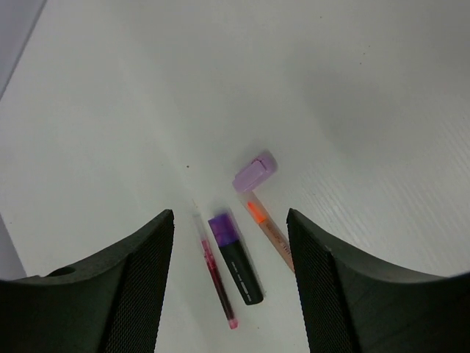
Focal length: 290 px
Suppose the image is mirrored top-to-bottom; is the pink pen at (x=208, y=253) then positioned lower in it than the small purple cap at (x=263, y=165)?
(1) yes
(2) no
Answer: (2) no
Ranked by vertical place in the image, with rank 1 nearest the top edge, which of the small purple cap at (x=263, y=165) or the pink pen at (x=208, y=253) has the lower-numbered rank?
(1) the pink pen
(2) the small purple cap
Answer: (2) the small purple cap
